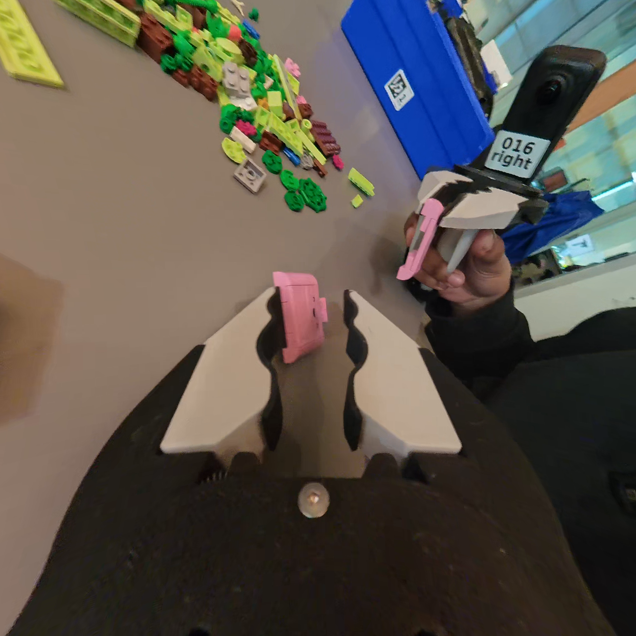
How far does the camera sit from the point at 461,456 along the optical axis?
0.062 meters

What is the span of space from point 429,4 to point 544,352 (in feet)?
6.759

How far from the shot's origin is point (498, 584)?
0.041 m

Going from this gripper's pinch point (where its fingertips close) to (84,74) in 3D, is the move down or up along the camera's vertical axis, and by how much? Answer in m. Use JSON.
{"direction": "up", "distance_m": 0.100}

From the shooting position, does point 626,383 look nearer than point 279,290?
No

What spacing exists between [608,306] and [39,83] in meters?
3.389

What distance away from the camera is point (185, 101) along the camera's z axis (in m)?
0.162

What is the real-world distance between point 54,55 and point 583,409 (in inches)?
15.41

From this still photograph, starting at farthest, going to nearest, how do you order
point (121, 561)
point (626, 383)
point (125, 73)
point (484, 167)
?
point (484, 167) → point (626, 383) → point (125, 73) → point (121, 561)

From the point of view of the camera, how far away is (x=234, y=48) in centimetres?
17.8

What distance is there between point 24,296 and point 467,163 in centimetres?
50.1

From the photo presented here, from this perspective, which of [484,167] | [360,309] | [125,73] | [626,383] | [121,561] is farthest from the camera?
[484,167]

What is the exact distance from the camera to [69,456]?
86 millimetres

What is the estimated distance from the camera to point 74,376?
0.092 metres

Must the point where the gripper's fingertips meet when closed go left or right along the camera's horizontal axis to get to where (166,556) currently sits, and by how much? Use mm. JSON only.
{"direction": "left", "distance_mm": 25}

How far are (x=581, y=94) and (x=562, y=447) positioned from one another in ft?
0.830

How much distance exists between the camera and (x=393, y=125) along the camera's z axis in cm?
43.5

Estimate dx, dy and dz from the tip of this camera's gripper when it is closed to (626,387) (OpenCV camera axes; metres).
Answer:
(0.242, 0.069, 0.056)

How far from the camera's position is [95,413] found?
0.093m

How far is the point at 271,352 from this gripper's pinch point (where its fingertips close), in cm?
5.7

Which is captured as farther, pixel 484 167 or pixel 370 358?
pixel 484 167

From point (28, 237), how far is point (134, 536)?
0.360 feet

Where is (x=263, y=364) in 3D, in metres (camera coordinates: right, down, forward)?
(-0.018, 0.015, 0.086)

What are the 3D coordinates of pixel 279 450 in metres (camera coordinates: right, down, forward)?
(-0.019, 0.067, 0.135)

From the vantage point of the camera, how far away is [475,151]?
1.276ft

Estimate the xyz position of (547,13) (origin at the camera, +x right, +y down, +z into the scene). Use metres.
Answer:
(3.422, -4.550, 3.986)
